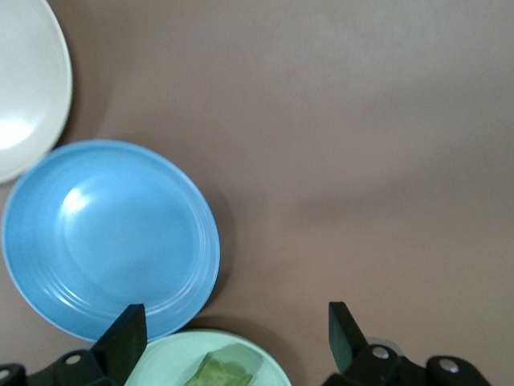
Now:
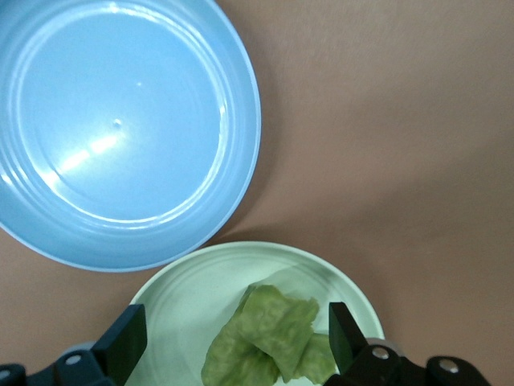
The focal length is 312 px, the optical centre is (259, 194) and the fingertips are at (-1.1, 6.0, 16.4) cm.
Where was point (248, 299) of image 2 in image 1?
[203, 368]
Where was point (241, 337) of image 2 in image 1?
out of view
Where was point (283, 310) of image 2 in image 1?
[224, 381]
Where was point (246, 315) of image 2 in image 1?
[201, 381]
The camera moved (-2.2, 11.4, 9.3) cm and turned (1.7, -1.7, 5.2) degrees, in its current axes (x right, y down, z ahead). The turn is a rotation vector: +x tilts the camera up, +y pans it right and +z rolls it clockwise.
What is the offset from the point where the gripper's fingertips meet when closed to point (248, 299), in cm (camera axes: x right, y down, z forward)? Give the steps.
Same point in image 1: (203, 368)
Lens distortion: small
Corrected for the turn = (203, 368) rotated by (-1.7, 1.7, -5.2) degrees = (228, 384)
Shift in y = 384 - 299 = 85 px
Pixels from centre = 384 - 194 = 190 px
Depth = (focal length · move down - pixels from centre · move ahead) / shift = (312 · 11.4 - 190 · 9.3) / 85 = (3556.8 - 1767) / 85 = 1789.8 / 85 = 21.1 cm
Right of the camera = (x - centre x) · depth / focal length = (248 - 259) · 21.1 / 312 = -0.7 cm
Down from the camera = (y - centre y) · depth / focal length = (299 - 194) · 21.1 / 312 = 7.1 cm
From the fingertips = (right, down, depth) - fingertips = (-0.7, 7.1, 21.1) - (-1.1, 6.0, 16.4) = (0.4, 1.1, 4.7) cm
Would closing now pinch that exact spot? no
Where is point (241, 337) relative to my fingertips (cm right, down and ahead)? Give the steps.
Same point in image 1: out of view, so can't triangulate
Depth ≈ 20.7 cm
Right of the camera = (x - centre x) · depth / focal length = (241 - 259) · 20.7 / 312 = -1.2 cm
Down from the camera = (y - centre y) · depth / focal length = (337 - 194) · 20.7 / 312 = 9.5 cm
From the fingertips = (right, down, depth) - fingertips = (-1.2, 9.5, 20.7) - (-1.1, 6.0, 16.4) = (-0.1, 3.5, 4.3) cm
Would closing now pinch that exact spot? no
